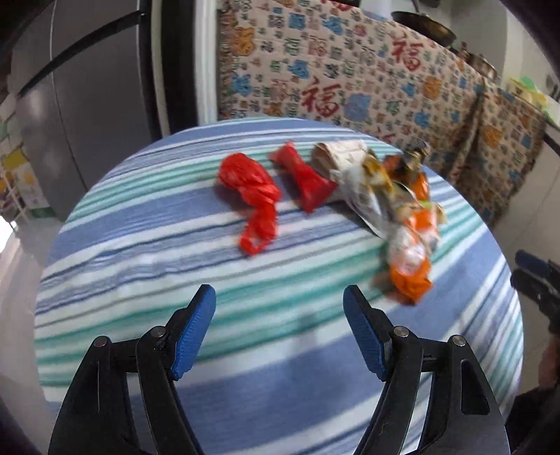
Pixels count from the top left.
Query: Need depth of the spot at (426, 359) from the camera. In cm, please. Tell me briefly.
Result: About 5.6 centimetres from the camera.
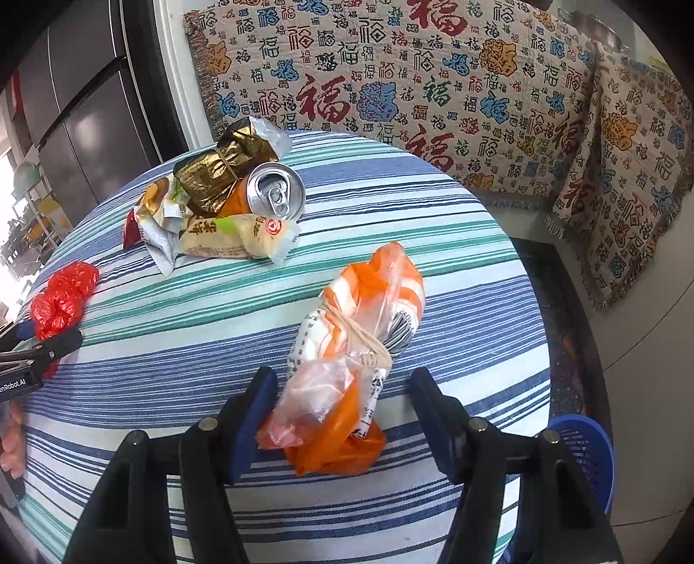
Query: Need depth of the spot at (387, 492) from the camera. In cm, please. Tell me briefly.
Result: About 9.5 centimetres from the camera.
